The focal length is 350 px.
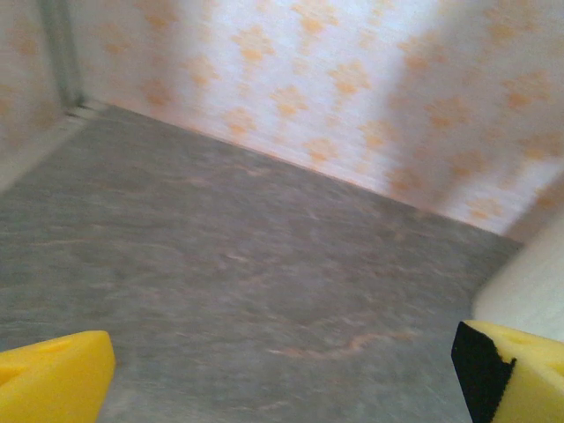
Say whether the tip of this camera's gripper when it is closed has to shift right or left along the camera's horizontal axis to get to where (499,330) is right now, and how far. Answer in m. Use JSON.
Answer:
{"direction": "right", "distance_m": 0.052}

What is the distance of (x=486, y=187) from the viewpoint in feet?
1.768

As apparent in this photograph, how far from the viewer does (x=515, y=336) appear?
3.14 inches

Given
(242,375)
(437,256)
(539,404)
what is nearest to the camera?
(539,404)

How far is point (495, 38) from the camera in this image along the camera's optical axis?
41.0 centimetres

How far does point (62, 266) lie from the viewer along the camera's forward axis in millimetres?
363

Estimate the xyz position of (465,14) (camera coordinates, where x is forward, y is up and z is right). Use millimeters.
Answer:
(401, 231, 220)

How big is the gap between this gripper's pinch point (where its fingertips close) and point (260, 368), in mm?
276

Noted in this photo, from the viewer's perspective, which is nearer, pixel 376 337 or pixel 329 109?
pixel 376 337

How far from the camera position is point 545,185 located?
1.692 feet

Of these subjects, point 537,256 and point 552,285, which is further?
point 537,256

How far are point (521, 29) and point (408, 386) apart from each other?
424 millimetres

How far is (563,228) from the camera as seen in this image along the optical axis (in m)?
0.351

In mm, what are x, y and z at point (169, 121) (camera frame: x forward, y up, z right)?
(589, 155, -184)

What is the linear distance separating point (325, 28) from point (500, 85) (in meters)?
0.236

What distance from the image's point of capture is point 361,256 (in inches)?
18.78

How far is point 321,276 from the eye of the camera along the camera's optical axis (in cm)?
43.7

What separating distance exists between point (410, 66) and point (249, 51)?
21.8cm

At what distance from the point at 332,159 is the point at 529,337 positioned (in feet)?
1.655

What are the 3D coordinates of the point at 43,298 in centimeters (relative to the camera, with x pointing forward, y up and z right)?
(33.6, -8.4, -22.9)

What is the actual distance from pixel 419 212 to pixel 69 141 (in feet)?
1.802

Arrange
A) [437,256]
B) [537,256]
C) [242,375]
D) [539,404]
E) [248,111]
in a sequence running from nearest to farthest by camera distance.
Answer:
1. [539,404]
2. [242,375]
3. [537,256]
4. [437,256]
5. [248,111]

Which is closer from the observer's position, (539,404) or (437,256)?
(539,404)

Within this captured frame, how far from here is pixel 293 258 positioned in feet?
1.461

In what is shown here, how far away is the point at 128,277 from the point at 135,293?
2.1 cm

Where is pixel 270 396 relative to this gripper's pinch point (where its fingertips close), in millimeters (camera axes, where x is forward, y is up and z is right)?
(233, -139, -8)

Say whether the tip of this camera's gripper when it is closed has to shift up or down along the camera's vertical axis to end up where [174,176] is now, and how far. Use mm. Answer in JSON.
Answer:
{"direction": "up", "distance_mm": 86}
